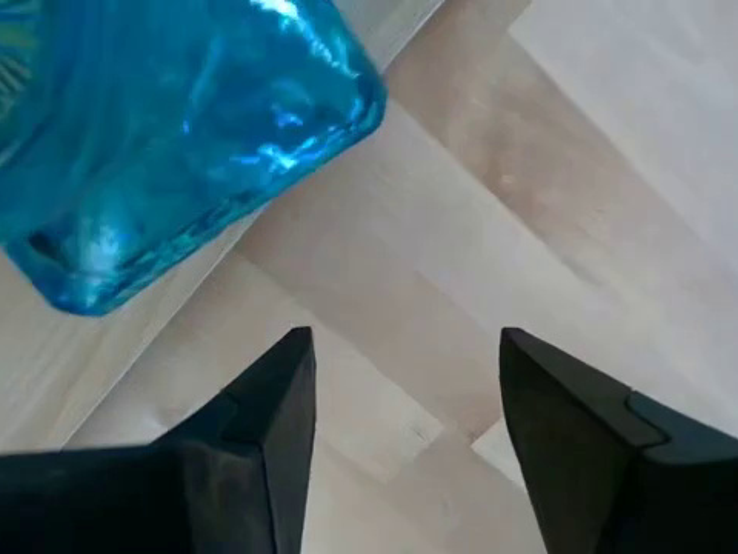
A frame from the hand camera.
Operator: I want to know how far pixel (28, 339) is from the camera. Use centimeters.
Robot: That's 18.7 centimeters.
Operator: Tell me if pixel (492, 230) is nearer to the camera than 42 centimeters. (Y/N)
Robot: Y
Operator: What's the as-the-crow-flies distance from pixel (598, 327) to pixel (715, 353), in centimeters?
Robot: About 6.0 centimeters apart.
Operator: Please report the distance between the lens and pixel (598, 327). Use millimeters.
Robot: Somewhere near 233 millimeters.
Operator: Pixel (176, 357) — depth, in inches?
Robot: I'd say 9.3 inches.
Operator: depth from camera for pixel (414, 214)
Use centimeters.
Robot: It's about 21.6 centimeters away.
